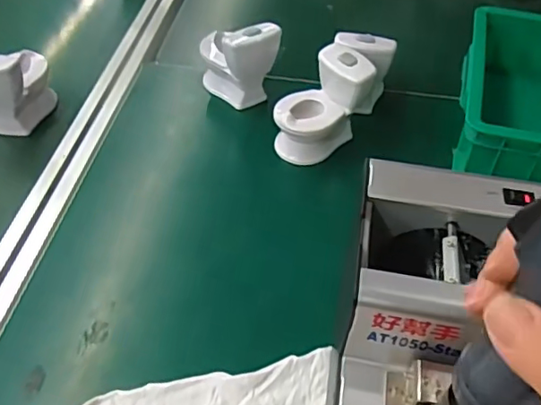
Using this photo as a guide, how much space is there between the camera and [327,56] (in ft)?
1.92

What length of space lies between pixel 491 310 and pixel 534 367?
0.080ft

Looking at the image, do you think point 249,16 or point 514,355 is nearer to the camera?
point 514,355

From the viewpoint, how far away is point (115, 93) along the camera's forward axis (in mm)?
666

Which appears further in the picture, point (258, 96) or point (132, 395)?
point (258, 96)

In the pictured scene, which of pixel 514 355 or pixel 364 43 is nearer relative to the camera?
pixel 514 355

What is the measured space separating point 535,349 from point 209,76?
1.821ft

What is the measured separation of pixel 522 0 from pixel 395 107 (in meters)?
0.34

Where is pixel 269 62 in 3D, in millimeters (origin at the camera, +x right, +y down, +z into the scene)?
(-2, -159, 626)

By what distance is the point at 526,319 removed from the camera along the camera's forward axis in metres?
0.19

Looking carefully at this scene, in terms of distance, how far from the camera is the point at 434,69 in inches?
28.00

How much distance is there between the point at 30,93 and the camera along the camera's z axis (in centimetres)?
60.2

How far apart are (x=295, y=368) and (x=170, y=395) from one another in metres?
0.10

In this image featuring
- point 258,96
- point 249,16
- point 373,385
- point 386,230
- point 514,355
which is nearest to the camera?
point 514,355

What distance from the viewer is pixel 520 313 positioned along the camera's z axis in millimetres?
193

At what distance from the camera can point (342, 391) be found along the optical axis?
34.3 cm

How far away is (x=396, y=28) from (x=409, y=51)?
121 mm

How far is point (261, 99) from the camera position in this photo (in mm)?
651

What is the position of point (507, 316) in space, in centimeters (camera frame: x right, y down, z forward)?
(8.4, 4.0, 19.5)

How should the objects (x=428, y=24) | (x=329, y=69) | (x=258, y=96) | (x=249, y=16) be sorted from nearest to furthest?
(x=329, y=69), (x=258, y=96), (x=428, y=24), (x=249, y=16)

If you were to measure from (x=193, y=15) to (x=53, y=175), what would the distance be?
1.08m

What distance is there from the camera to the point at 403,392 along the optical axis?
34.0 cm

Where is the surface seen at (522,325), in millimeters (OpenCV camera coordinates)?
(87, 42, 190)
